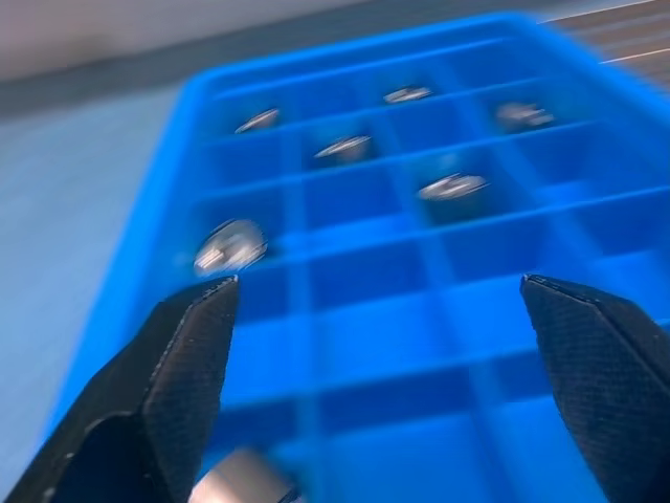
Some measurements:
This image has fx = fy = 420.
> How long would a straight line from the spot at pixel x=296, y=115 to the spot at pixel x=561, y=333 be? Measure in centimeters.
22.8
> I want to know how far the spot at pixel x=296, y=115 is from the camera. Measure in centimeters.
27.1
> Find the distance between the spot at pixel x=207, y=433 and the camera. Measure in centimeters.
7.9
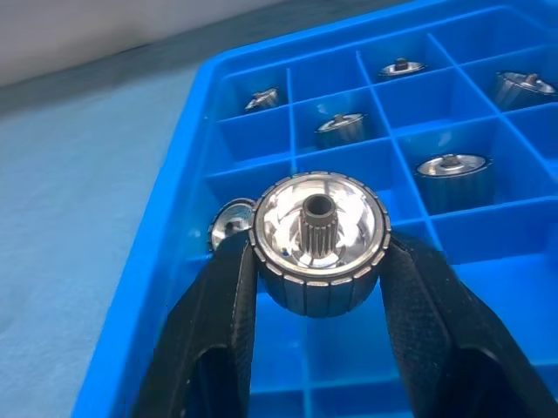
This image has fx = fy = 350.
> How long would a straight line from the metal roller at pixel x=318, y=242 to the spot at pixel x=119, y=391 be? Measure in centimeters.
7.6
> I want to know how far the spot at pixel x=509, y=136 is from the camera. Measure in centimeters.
16.1
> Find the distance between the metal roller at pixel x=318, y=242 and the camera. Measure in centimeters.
8.8
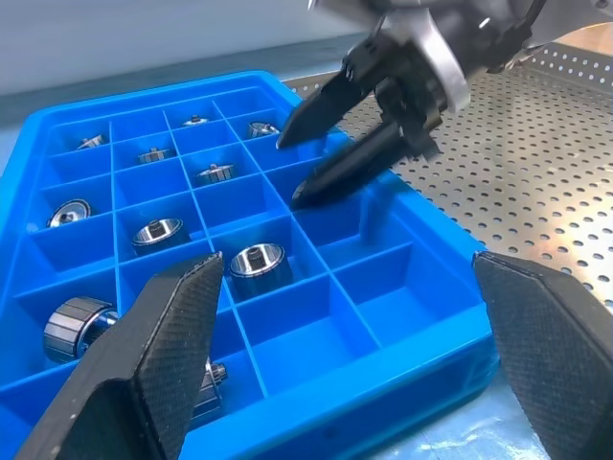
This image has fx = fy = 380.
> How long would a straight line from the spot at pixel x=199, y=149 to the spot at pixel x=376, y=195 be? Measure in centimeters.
17.1
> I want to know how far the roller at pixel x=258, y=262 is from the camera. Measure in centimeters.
21.9
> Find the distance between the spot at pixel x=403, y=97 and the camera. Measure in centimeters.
20.1
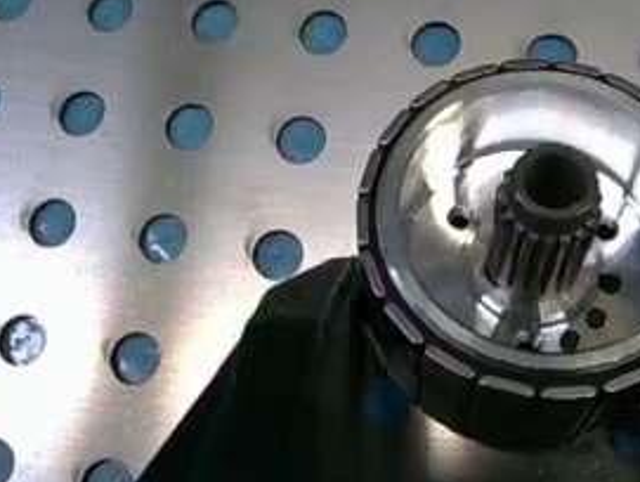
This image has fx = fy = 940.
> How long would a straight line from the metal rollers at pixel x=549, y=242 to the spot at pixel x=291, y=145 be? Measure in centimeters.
4.8
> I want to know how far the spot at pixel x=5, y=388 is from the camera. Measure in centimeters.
11.8
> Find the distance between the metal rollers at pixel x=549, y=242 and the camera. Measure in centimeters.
8.0
